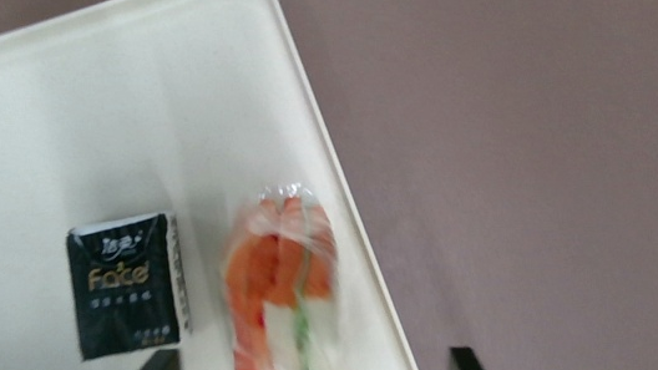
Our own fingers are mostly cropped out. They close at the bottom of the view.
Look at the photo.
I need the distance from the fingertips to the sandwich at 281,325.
~50 mm
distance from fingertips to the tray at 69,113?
~243 mm
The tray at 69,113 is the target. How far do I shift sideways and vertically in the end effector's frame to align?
167 mm left / 82 mm up
